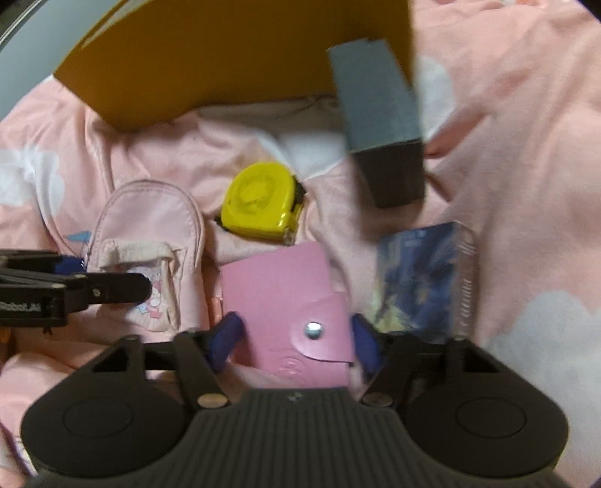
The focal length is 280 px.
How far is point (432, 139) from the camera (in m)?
0.145
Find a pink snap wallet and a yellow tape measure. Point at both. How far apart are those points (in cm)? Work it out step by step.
Pink snap wallet: pixel (289, 300), depth ≈ 15.9 cm
Yellow tape measure: pixel (263, 203), depth ≈ 17.6 cm
Offset across the image ≈ 6.1 cm
Depth offset = 17.6 - 15.9 = 1.7 cm
Distance = √(offset across the image² + depth offset²) = √(6.1² + 1.7²) = 6.3 cm
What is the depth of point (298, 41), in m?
0.137
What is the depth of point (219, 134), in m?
0.202
